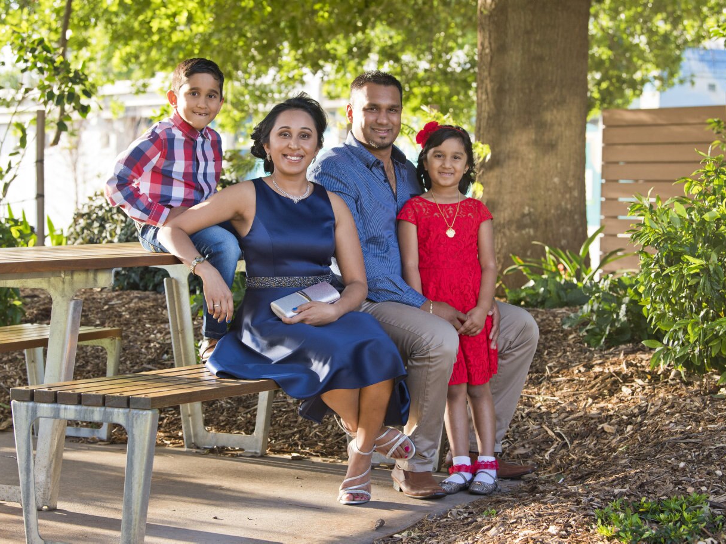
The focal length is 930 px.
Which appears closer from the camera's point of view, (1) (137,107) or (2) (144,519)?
(2) (144,519)

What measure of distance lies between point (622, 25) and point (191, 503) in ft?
46.5

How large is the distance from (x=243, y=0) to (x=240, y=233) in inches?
317

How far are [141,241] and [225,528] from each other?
1.40 meters

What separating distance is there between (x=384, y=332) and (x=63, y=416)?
121cm

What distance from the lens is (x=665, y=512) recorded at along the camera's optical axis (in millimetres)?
3050

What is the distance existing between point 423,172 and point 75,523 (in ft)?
7.08

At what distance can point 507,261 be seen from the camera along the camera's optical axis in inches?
313

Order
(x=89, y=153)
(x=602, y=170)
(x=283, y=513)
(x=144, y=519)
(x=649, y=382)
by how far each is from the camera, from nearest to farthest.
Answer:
(x=144, y=519) → (x=283, y=513) → (x=649, y=382) → (x=602, y=170) → (x=89, y=153)

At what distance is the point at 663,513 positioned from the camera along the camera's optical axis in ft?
10.1

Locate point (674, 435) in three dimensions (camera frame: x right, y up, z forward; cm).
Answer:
(133, -70, 396)

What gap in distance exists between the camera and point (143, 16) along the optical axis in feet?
40.1

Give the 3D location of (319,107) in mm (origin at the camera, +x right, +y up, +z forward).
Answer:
(-186, 706, 3989)

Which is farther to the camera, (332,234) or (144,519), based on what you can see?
(332,234)

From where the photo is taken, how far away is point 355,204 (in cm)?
418

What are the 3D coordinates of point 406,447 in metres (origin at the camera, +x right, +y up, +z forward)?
(0.18, -0.72, 3.81)

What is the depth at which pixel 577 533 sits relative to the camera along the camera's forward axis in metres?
3.00

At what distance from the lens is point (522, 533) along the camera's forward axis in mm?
3038

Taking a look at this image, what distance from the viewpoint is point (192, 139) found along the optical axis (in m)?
4.38

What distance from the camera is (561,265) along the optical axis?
24.2ft

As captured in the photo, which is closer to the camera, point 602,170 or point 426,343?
point 426,343

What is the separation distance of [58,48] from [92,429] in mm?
4181

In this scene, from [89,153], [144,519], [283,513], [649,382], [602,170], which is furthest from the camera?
[89,153]
